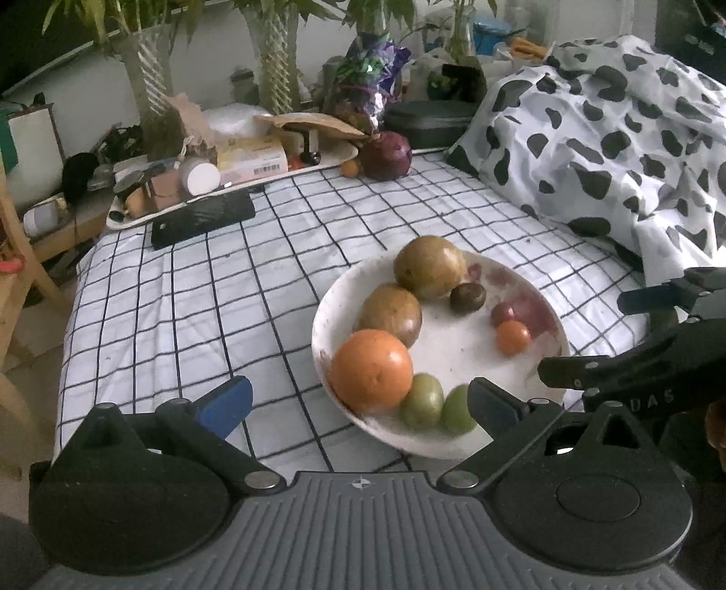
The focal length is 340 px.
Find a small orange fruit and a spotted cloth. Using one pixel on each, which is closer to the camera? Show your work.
Small orange fruit: pixel (371, 369), depth: about 19.1 cm
Spotted cloth: pixel (606, 140), depth: about 43.7 cm
Comparison: 19.1 < 43.7
Closer to the camera: small orange fruit
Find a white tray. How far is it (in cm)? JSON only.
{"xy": [339, 152], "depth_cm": 54.1}
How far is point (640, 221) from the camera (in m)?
0.315
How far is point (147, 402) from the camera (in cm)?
23.0
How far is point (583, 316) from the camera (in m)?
0.292
